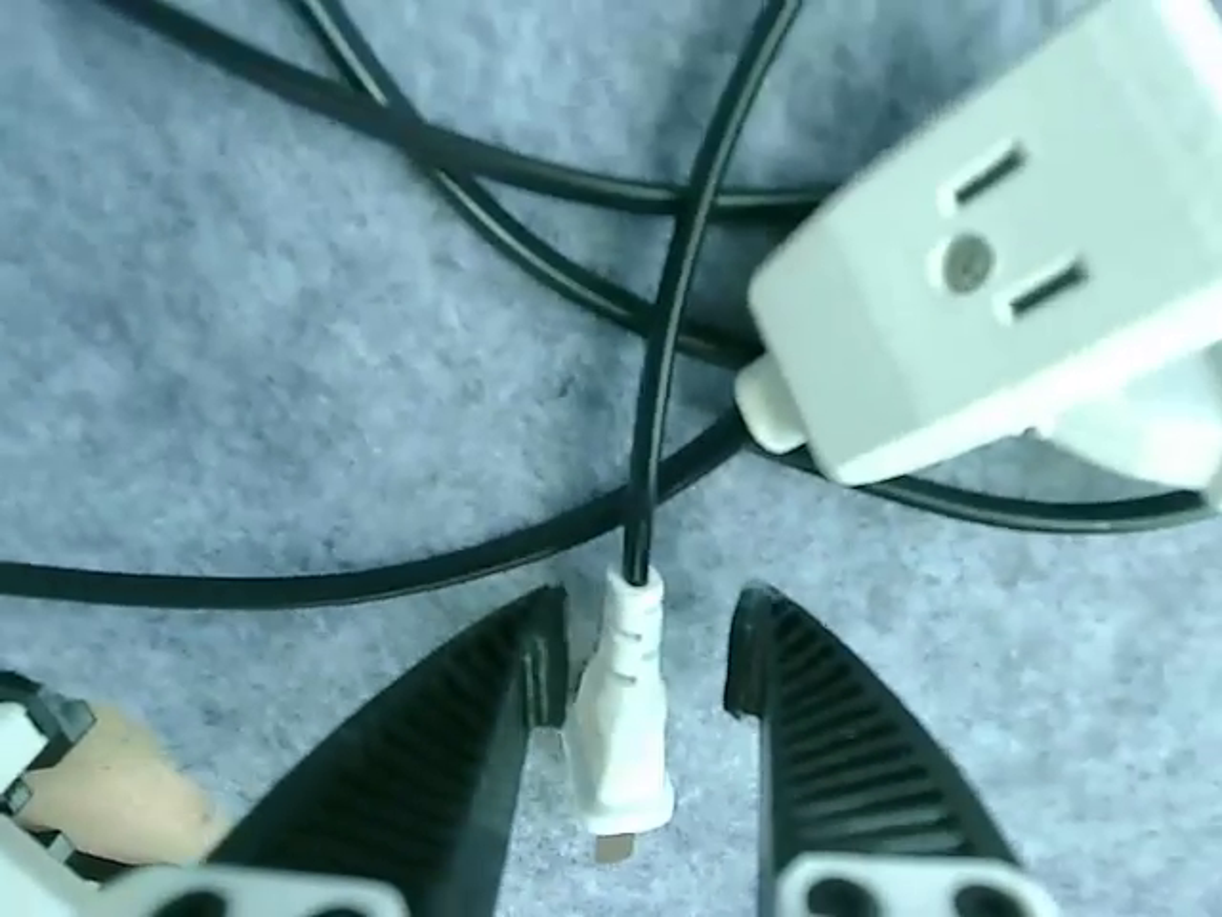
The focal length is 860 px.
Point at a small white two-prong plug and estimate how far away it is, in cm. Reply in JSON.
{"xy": [625, 717], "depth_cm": 11.7}
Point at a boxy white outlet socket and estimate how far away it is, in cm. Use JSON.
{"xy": [993, 287], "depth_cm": 8.1}
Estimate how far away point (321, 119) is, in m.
0.106
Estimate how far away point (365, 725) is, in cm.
9.6
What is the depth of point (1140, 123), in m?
0.072
